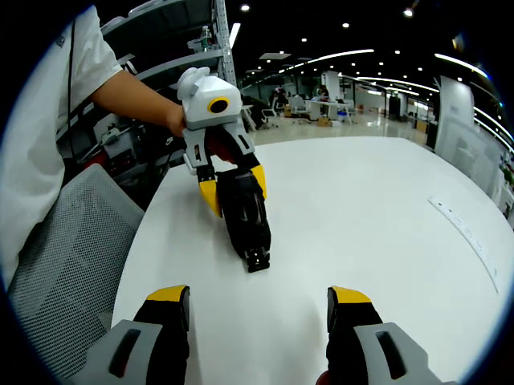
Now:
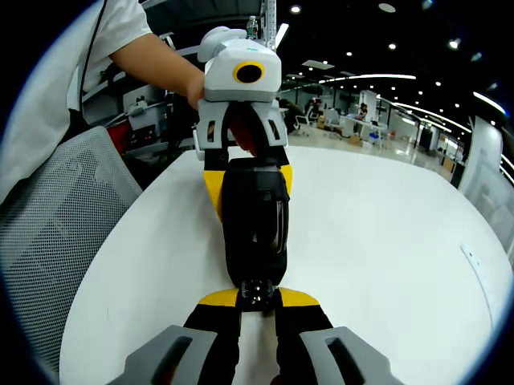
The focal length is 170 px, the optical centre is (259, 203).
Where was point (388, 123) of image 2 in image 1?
[354, 98]
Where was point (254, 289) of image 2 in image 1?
[254, 255]
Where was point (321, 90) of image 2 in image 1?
[282, 79]
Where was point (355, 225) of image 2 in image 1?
[322, 200]
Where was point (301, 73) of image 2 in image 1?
[260, 67]
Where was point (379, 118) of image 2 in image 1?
[344, 95]
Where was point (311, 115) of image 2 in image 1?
[276, 105]
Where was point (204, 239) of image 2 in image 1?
[209, 235]
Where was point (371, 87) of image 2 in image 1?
[331, 67]
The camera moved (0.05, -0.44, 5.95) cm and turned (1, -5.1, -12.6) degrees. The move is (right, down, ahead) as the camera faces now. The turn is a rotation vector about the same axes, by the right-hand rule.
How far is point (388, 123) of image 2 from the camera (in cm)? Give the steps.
Same point in image 1: (354, 98)
Lens distortion: too large to triangulate
Depth ≈ 378.4 cm
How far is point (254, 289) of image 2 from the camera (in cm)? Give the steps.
Same point in image 1: (254, 255)
Lens distortion: too large to triangulate
Depth ≈ 11.1 cm
